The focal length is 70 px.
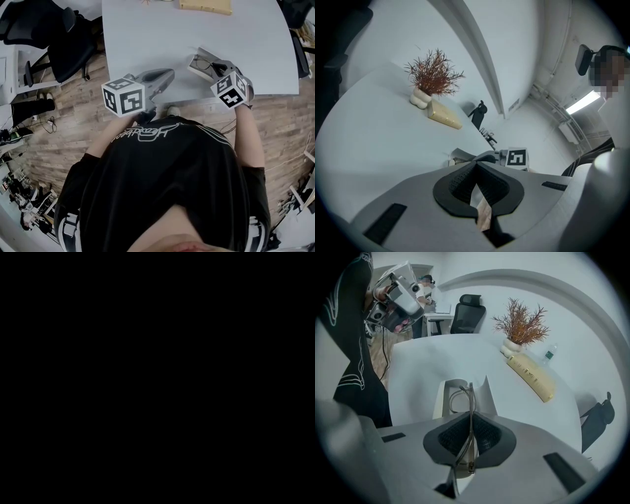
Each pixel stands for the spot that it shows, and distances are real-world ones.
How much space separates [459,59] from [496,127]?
293.4cm

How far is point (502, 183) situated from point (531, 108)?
3.734m

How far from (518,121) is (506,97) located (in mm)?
1760

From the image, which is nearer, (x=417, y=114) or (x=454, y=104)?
(x=417, y=114)

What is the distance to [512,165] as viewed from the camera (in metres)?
0.177

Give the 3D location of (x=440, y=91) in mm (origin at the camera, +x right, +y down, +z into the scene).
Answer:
(-164, -162, 319)

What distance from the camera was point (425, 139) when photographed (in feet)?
0.760

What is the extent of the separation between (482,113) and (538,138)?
9.020 ft

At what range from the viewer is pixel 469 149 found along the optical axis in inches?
16.47

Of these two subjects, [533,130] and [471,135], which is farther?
[533,130]

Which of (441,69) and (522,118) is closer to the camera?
(441,69)

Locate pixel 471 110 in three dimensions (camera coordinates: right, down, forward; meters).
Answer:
(-0.062, -0.330, 1.533)

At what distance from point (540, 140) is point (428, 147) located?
3.581 m

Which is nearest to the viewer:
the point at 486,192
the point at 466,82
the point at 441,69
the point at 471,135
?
the point at 486,192

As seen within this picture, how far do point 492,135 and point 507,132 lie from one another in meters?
0.747

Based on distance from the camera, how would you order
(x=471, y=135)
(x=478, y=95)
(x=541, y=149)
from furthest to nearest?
(x=541, y=149), (x=478, y=95), (x=471, y=135)

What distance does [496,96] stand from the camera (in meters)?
1.680

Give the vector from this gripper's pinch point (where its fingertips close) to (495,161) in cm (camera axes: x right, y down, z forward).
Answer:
(6.4, 7.2, 13.0)

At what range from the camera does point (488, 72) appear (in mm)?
1005

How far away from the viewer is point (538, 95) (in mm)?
2290

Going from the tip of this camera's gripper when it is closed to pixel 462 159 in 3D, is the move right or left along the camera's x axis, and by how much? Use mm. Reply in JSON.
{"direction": "left", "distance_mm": 55}

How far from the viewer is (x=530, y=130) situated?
2.650 meters

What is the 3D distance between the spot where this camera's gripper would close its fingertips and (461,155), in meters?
0.178

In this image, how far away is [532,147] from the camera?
8.206ft

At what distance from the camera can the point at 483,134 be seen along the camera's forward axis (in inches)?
108.93

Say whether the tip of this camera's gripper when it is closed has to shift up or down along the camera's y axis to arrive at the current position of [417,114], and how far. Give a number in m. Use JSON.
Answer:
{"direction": "up", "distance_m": 0.103}

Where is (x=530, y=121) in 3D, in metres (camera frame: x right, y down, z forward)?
(2.345, -0.167, 2.697)
